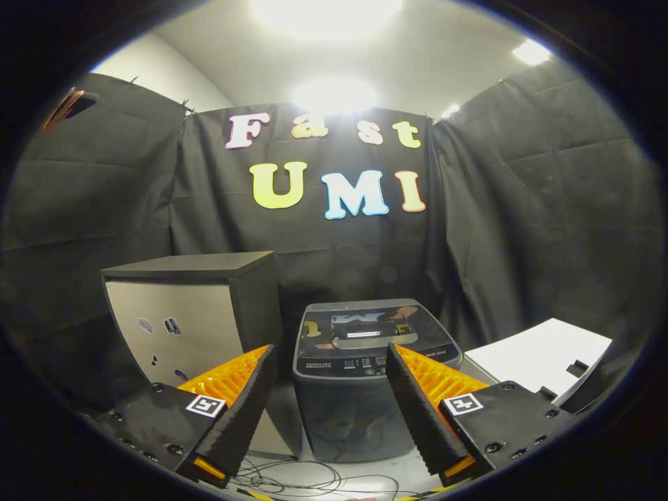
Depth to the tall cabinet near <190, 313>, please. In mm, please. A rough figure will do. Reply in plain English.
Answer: Measured from the camera, the tall cabinet near <190, 313> is 399 mm away.
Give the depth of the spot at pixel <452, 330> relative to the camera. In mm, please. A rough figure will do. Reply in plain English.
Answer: The range from the camera to the spot at pixel <452, 330> is 1133 mm.
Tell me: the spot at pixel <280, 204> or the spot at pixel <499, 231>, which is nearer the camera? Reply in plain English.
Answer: Of the spot at pixel <280, 204> and the spot at pixel <499, 231>, the one in front from the camera's view is the spot at pixel <499, 231>.
